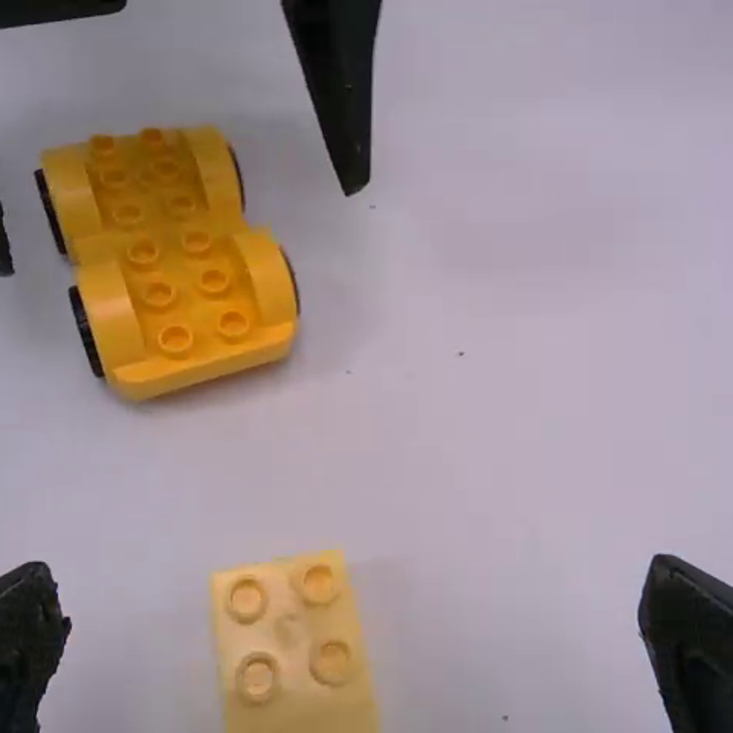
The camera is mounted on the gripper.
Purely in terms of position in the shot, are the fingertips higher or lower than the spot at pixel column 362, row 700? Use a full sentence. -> In the shot, the fingertips appear higher than the spot at pixel column 362, row 700.
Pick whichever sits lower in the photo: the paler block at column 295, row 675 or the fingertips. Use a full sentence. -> The paler block at column 295, row 675 is lower in the photo.
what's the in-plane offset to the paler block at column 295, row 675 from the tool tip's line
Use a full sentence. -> Lining up the fingers on the paler block at column 295, row 675 means moving them 0.012 m to the left and 0.039 m down.
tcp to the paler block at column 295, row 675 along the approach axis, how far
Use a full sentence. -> Looking down the gripper's axis, the fingertips are behind the paler block at column 295, row 675 by 0.015 m.
